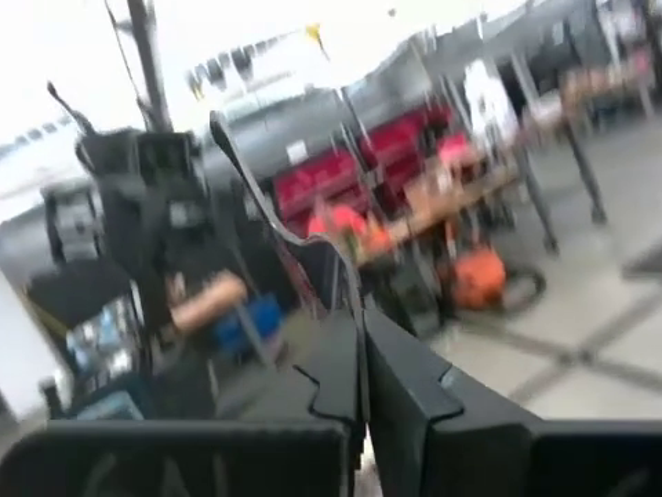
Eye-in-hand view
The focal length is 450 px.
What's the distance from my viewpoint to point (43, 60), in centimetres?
Maybe 305.7 cm.
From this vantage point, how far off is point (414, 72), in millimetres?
Estimated at 4847 mm.
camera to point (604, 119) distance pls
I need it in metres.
It's roughly 5.559 m from the lens.
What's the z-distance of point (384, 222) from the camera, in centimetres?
359.9 cm or so.
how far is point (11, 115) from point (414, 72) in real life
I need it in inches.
Best guess: 150.3 in.
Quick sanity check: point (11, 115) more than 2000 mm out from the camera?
Yep.
